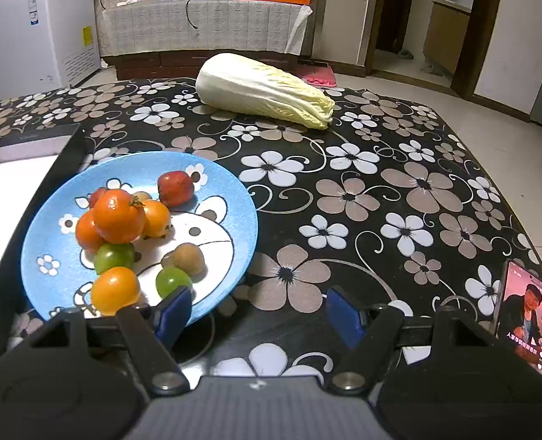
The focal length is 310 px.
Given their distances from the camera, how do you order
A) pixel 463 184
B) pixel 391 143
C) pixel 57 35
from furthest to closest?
pixel 57 35 > pixel 391 143 > pixel 463 184

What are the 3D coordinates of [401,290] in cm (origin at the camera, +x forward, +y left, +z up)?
(24.5, -11.3, -6.1)

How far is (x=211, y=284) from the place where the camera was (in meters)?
0.22

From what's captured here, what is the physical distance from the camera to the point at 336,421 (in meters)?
0.05

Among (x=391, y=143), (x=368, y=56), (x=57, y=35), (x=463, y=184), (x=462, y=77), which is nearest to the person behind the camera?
(x=463, y=184)

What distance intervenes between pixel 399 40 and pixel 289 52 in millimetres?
1964

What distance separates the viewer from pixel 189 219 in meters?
0.28

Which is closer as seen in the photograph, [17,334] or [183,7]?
[17,334]

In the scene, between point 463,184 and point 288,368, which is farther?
point 463,184

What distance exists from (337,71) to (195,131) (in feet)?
6.37

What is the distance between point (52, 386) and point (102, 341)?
0.03 m

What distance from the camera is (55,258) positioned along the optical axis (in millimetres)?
220

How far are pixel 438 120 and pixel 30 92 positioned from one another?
7.268 feet

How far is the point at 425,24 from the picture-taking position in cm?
256.0

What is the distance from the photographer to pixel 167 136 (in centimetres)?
38.9

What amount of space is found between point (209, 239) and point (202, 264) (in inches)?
1.48

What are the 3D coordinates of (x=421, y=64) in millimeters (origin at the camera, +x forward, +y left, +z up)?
(2662, -1598, 1616)

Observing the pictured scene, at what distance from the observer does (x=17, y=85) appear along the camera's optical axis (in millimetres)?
1393

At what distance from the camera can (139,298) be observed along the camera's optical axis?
213 millimetres

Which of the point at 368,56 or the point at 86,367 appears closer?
the point at 86,367

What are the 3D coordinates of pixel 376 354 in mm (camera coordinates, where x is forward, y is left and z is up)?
(66, -25, -32)

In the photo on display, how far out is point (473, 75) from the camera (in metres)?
1.93

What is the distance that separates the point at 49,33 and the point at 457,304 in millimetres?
2093
